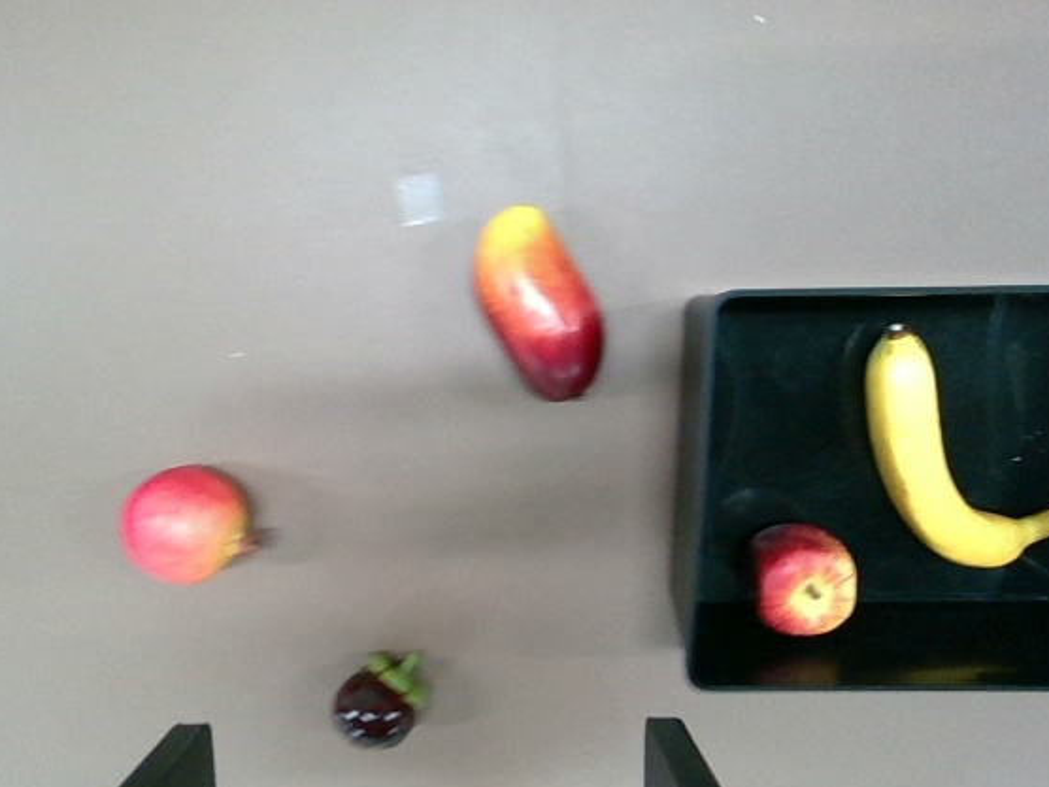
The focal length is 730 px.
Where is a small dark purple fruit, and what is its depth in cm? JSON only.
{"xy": [380, 701], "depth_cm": 52.2}
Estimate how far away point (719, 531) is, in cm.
52.7
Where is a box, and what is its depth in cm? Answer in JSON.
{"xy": [691, 491], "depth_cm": 45.4}
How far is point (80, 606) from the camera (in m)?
0.565
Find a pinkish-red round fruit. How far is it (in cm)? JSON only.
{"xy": [185, 523], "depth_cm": 47.2}
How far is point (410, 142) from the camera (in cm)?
45.8
